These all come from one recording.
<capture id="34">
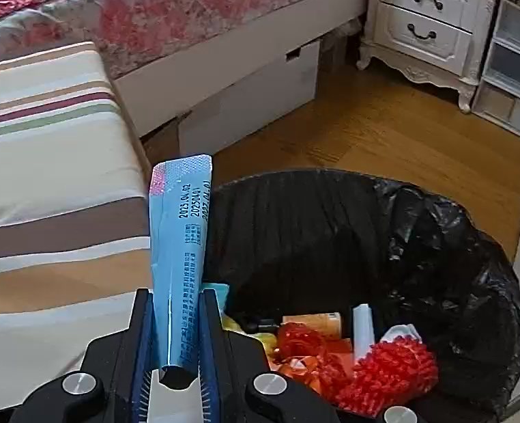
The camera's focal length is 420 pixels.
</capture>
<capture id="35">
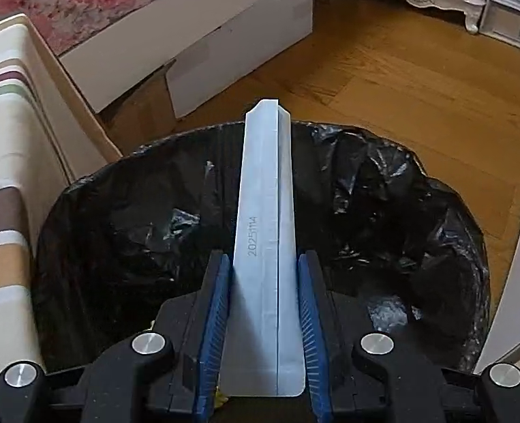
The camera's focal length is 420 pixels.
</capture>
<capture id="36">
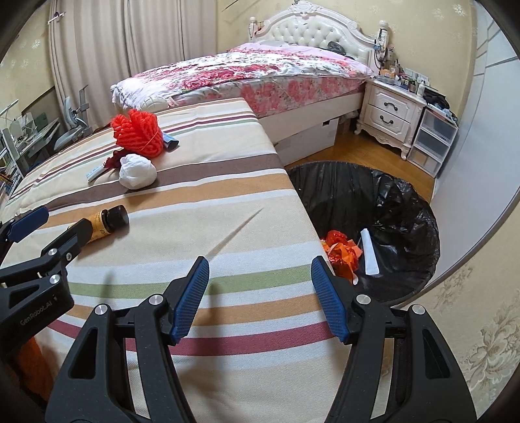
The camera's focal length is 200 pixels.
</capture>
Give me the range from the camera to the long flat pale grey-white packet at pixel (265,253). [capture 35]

13.2 centimetres

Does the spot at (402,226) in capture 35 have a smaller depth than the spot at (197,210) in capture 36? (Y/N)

N

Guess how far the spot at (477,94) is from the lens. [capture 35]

118.1 centimetres

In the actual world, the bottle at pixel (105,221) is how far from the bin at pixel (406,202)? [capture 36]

40.7 centimetres

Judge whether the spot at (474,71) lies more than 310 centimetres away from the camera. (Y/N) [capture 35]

N

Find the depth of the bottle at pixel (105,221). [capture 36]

14.0 centimetres

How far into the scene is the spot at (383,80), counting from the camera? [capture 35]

123.5 centimetres

